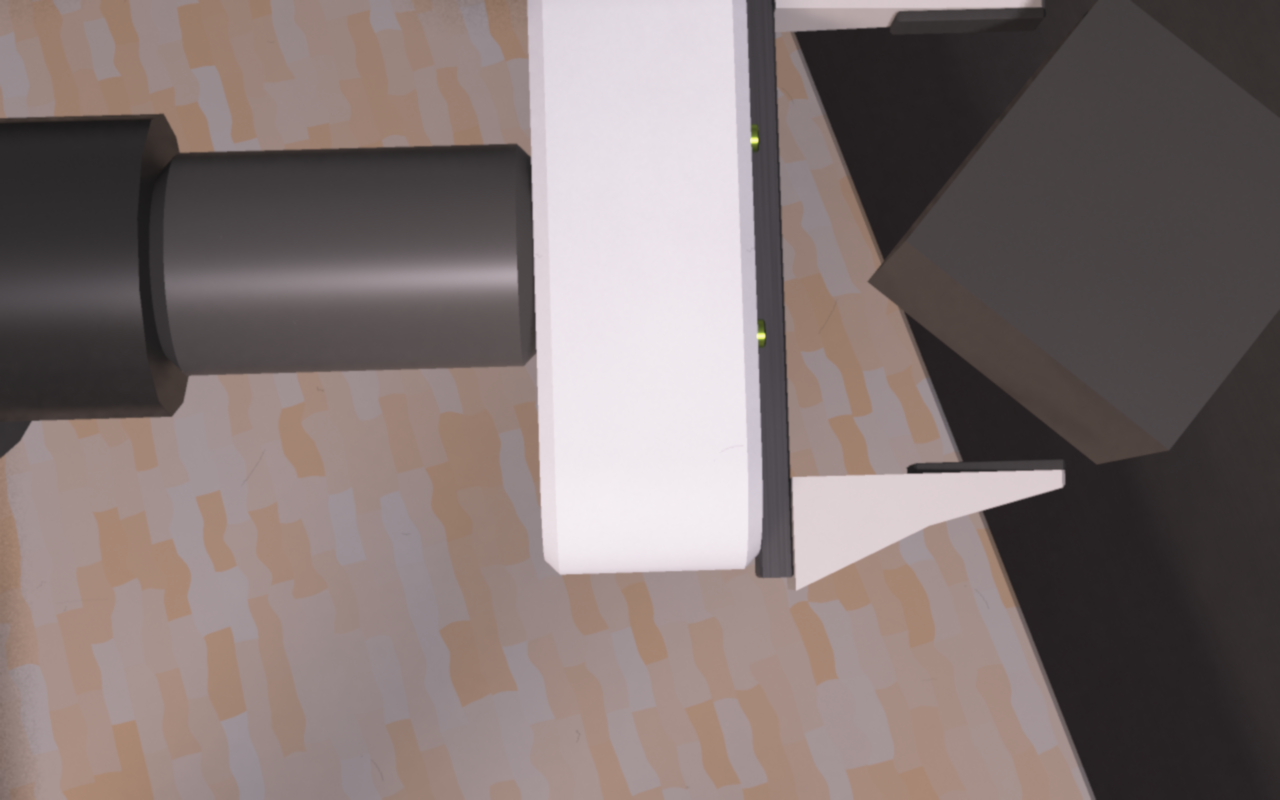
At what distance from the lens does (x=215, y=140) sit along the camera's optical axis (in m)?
0.85

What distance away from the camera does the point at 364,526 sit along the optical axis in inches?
30.88

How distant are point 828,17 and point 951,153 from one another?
601 mm

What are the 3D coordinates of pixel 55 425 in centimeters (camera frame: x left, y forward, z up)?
(20.4, 80.0, -0.9)

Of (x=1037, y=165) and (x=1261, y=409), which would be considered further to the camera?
(x=1261, y=409)

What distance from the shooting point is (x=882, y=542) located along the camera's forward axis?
40.1 cm

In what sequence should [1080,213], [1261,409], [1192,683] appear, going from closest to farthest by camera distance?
1. [1080,213]
2. [1261,409]
3. [1192,683]

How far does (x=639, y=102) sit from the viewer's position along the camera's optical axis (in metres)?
0.39

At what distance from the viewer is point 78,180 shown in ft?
1.27

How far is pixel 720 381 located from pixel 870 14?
0.08 metres

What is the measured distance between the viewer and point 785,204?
84.1cm

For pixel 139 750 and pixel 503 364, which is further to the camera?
pixel 139 750

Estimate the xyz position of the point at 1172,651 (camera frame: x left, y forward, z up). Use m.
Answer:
(-0.207, 0.890, -0.098)

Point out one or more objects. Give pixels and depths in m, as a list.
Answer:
- block (1106,238): 0.385 m

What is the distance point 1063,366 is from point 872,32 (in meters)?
0.72

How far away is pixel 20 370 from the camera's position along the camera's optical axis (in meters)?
0.39

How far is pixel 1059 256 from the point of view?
0.39 m

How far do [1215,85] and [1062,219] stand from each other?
35mm
